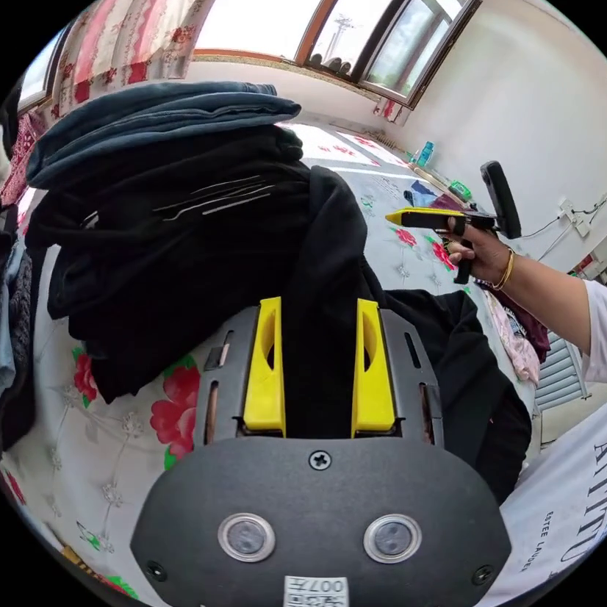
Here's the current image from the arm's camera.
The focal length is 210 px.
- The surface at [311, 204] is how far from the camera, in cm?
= 22
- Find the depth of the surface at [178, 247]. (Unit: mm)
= 153
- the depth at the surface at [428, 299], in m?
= 0.34
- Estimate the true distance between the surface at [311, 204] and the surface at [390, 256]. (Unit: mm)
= 283
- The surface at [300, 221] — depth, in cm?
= 21
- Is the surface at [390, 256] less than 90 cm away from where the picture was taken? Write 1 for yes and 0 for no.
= 1
